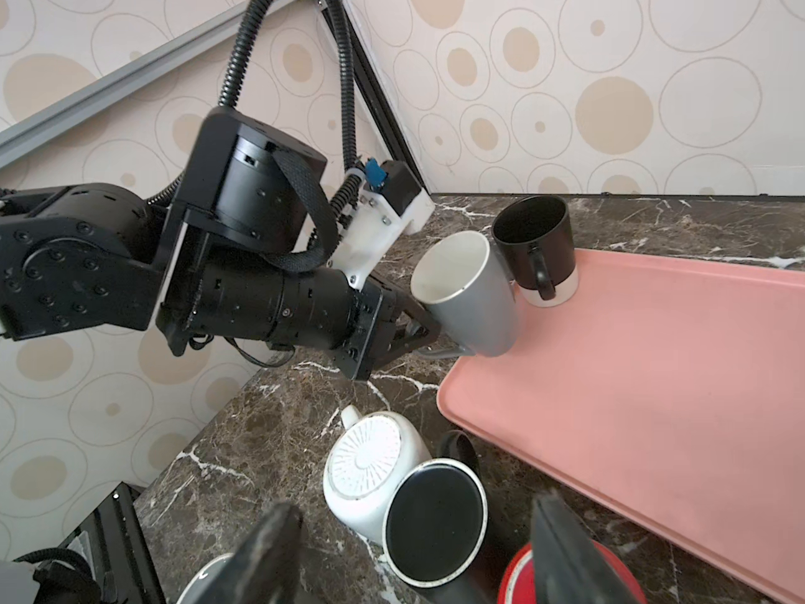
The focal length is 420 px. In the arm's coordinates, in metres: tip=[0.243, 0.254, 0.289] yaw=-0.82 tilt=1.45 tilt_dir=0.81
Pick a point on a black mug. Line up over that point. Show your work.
Black mug: pixel (541, 263)
Where the gripper would land: below the image
Gap right in the image ≈ 0.061 m
Gap up in the image ≈ 0.321 m
Image right, in the arm's axes = (cos(yaw), sin(yaw)) = (cos(-0.82), sin(-0.82)) = (0.682, -0.731)
Image up, in the arm's axes = (-sin(yaw), cos(yaw)) = (0.731, 0.682)
Move = gap right · image right + gap up · image up = 0.061 · (0.682, -0.731) + 0.321 · (0.731, 0.682) = (0.276, 0.174) m
Target = tip + move = (0.243, 0.254) + (0.276, 0.174) = (0.519, 0.428) m
Distance to move = √(0.276² + 0.174²) = 0.326 m
Lined up before moving (within 0.02 m)? 0.326 ≥ 0.02, so no
